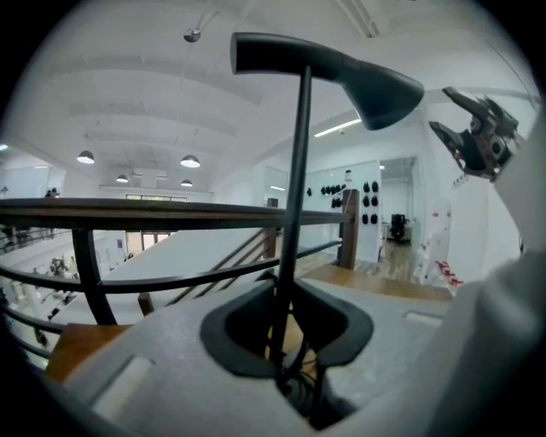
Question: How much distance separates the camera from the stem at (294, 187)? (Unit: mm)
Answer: The depth is 90 mm.

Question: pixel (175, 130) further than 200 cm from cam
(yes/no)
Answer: Yes.

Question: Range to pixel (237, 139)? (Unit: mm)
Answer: 3624 mm or so.

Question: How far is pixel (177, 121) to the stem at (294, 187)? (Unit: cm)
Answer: My estimate is 480.6 cm.

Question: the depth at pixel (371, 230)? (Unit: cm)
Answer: About 269.6 cm.

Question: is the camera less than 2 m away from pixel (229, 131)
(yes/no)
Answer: No.

